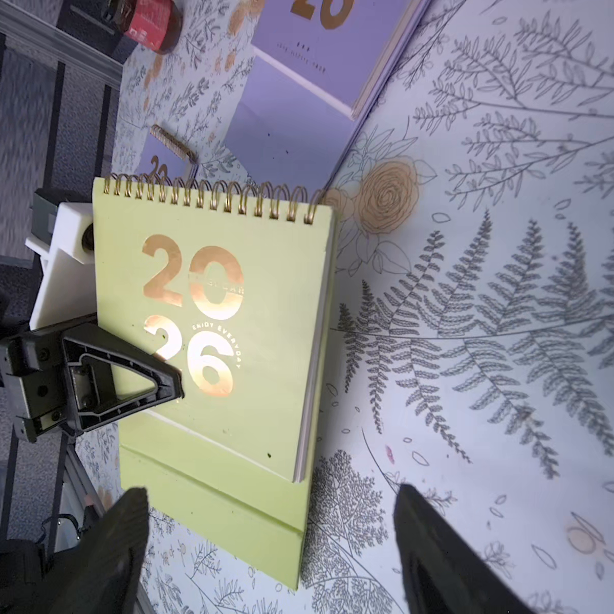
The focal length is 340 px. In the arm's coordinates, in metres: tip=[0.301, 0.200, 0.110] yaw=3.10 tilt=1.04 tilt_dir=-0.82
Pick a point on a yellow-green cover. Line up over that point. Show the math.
Yellow-green cover: pixel (211, 448)
Spot straight below the gripper: (436, 456)
Error right in the picture ~ -0.115 m
Error up in the picture ~ -0.008 m (measured in the arm's xy plane; from this camera angle, the point appears above the landing spot)
Picture right, in the arm's axes = (cos(yaw), sin(yaw)) = (cos(3.10), sin(3.10)) = (-0.999, 0.042)
Picture up, in the arm's axes = (-sin(yaw), cos(yaw)) = (-0.042, -0.999)
Move = error right * picture right + error up * picture up = -0.115 * (-0.999, 0.042) + (-0.008) * (-0.042, -0.999) = (0.115, 0.003) m
New position = tip + move = (0.301, 0.200) + (0.115, 0.003) = (0.416, 0.203) m
Distance to move = sqrt(0.115**2 + 0.003**2) = 0.115 m
Lined up before moving (within 0.02 m)? 0.115 >= 0.02, so no
